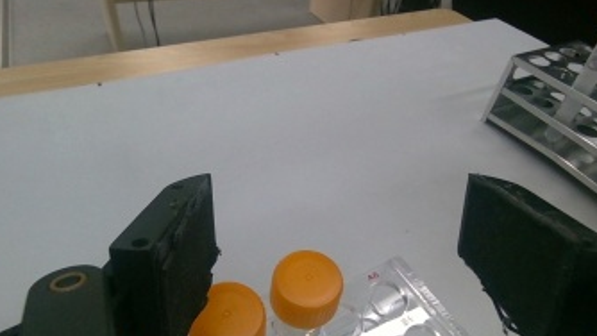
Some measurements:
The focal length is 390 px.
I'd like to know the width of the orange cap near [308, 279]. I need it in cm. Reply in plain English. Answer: Close to 2.0 centimetres.
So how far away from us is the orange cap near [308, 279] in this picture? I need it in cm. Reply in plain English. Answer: Approximately 11.2 centimetres.
